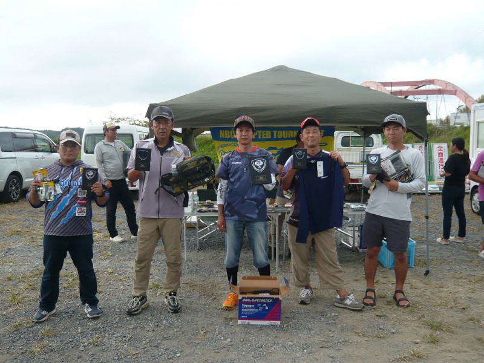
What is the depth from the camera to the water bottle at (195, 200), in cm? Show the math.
Edge pixels: (195, 190), (195, 211)
Physical span across the line of sight ~ 28.0 cm
Span in the image = 211 - 190 = 21 px
Focal length ~ 370 px
Depth = focal length * physical span / span in the image = 370 * 28.0 / 21 = 493.3 cm
